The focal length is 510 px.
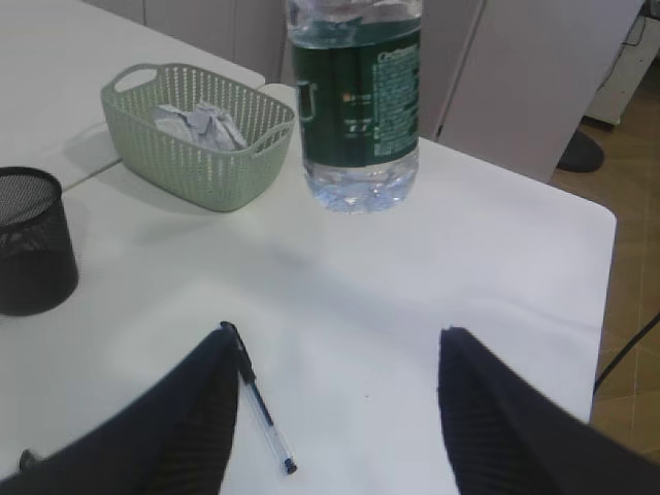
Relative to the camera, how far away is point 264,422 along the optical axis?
41.1cm

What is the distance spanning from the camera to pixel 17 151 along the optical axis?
24.79 inches

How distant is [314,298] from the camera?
1.712 feet

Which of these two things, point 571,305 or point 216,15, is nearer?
point 571,305

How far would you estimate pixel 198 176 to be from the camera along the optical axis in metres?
0.565

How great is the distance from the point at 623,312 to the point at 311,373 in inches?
69.80

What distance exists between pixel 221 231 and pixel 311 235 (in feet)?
0.343

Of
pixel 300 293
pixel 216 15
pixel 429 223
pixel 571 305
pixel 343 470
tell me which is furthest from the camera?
pixel 216 15

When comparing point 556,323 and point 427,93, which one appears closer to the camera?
point 556,323

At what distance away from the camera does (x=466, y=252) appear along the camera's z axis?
62.0cm

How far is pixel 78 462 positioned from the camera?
69mm

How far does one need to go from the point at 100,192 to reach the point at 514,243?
0.509m

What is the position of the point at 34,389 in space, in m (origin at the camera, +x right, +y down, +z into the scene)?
(-0.233, 0.125, 0.403)

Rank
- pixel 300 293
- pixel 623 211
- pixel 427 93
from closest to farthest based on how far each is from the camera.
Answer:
1. pixel 300 293
2. pixel 427 93
3. pixel 623 211

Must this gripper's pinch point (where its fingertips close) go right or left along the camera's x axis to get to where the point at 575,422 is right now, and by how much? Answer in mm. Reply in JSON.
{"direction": "right", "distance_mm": 36}

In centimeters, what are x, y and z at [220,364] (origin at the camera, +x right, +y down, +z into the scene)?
(-2.2, 2.7, 10.1)

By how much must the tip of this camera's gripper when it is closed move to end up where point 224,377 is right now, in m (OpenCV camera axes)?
(-0.024, -0.002, -0.017)

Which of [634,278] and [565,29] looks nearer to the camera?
[565,29]

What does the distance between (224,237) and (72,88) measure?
39.5 centimetres

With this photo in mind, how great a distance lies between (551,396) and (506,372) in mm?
439

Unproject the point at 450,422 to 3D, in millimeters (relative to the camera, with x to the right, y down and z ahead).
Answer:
(26, 41, 110)

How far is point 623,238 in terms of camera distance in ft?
7.254

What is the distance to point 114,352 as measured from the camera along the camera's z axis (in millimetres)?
439

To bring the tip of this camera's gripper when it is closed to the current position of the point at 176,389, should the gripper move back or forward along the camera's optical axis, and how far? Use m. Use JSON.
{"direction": "back", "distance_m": 0.031}

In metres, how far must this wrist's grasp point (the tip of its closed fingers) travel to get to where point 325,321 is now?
0.385

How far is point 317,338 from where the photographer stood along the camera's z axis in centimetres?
48.3

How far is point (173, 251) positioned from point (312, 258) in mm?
150
